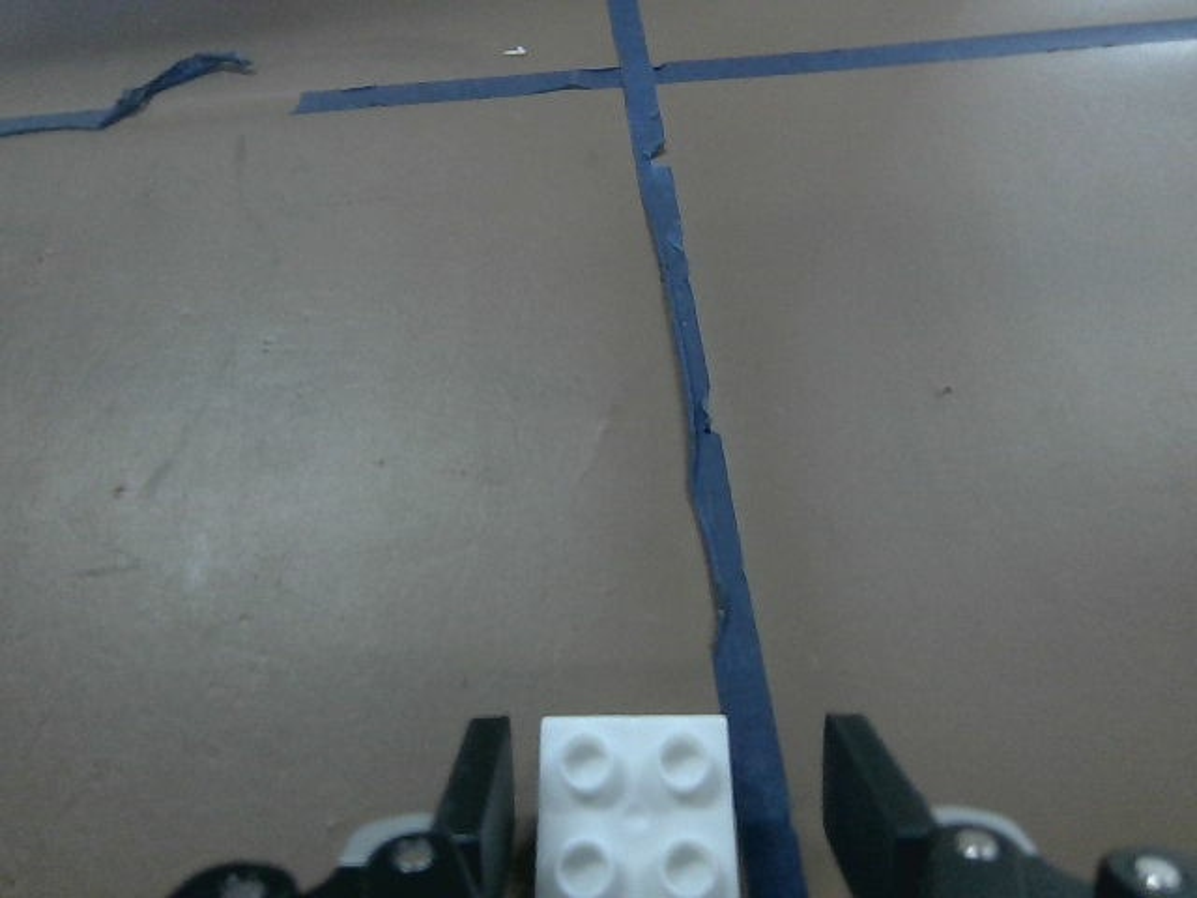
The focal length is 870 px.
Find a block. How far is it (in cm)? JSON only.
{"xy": [638, 824], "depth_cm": 13.8}
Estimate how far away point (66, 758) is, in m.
0.168
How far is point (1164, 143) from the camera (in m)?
0.248
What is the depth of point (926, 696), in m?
0.170
